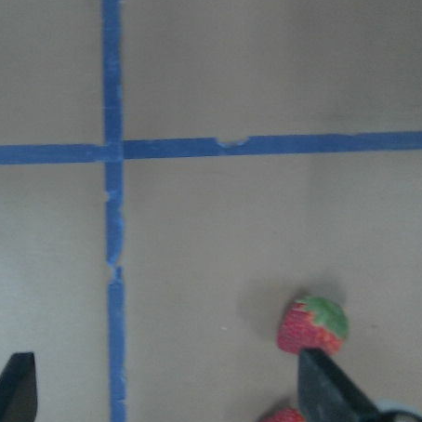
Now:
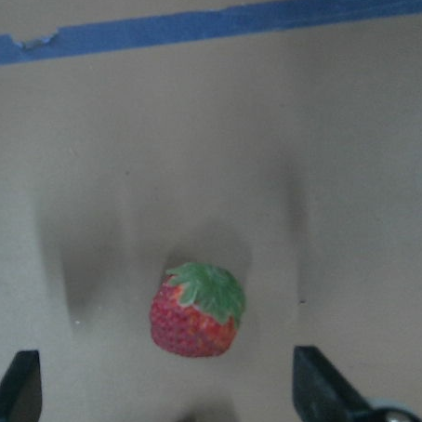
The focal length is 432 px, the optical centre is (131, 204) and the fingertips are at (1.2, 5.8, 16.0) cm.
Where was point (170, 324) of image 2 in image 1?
[303, 337]
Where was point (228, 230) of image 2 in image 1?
[335, 275]
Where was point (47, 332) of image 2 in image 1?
[202, 333]
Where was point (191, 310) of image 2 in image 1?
[320, 328]
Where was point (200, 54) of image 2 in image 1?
[336, 161]
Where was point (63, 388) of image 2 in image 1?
[203, 371]
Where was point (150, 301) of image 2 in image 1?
[277, 319]
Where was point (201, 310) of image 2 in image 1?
[326, 329]
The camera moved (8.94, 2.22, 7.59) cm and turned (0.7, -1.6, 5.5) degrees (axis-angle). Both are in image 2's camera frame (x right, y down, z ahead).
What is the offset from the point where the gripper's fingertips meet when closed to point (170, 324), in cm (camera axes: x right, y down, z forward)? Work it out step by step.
In image 1: (303, 337)
Lens distortion: small
Without the rotation = (303, 337) rotated by (-0.7, 1.6, -5.5) degrees = (330, 326)
Shift in x = 330 - 170 = 160 px
Pixels from centre = 330 - 131 = 199 px
Depth = (focal length * move right - pixels from centre * move ahead) / shift = (432 * 8.94 - 199 * 7.59) / 160 = (3862.08 - 1510.41) / 160 = 2351.67 / 160 = 14.7 cm
Right of the camera = (x - centre x) * depth / focal length = (170 - 131) * 14.7 / 432 = 1.3 cm
Down from the camera = (y - centre y) * depth / focal length = (324 - 204) * 14.7 / 432 = 4.1 cm
Offset = (right, down, depth) - fingertips = (1.3, 4.1, 14.7) - (1.2, 5.8, 16.0) = (0.1, -1.7, -1.3) cm
If I closed now, would that point be between the fingertips? maybe
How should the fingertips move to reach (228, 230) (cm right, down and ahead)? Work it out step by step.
In image 1: (335, 275)
Lens distortion: small
Without the rotation = (335, 275) rotated by (-0.7, 1.6, -5.5) degrees = (357, 261)
Shift in x = 357 - 228 = 129 px
Pixels from centre = 357 - 131 = 226 px
Depth = (focal length * move right - pixels from centre * move ahead) / shift = (432 * 8.94 - 226 * 7.59) / 129 = (3862.08 - 1715.34) / 129 = 2146.74 / 129 = 16.6 cm
Right of the camera = (x - centre x) * depth / focal length = (228 - 131) * 16.6 / 432 = 3.7 cm
Down from the camera = (y - centre y) * depth / focal length = (230 - 204) * 16.6 / 432 = 1.0 cm
Offset = (right, down, depth) - fingertips = (3.7, 1.0, 16.6) - (1.2, 5.8, 16.0) = (2.5, -4.8, 0.6) cm
If I closed now, would that point be between the fingertips? no
